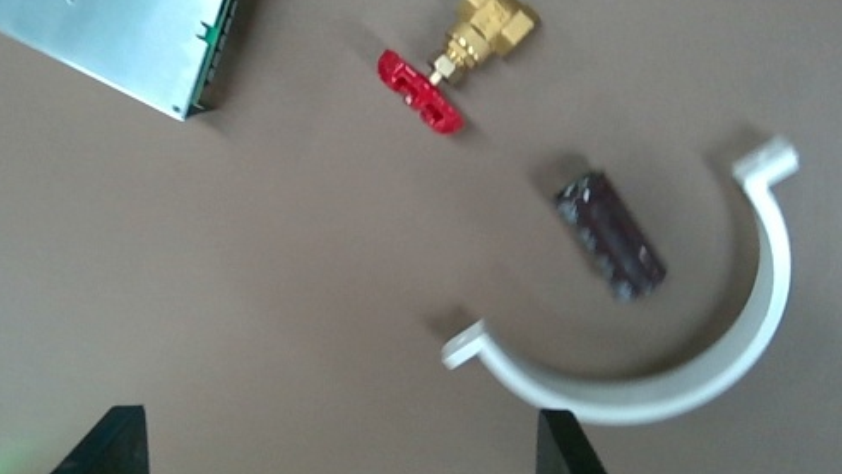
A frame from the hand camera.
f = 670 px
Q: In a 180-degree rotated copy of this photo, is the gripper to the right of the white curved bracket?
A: yes
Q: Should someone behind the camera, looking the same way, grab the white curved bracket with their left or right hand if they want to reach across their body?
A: left
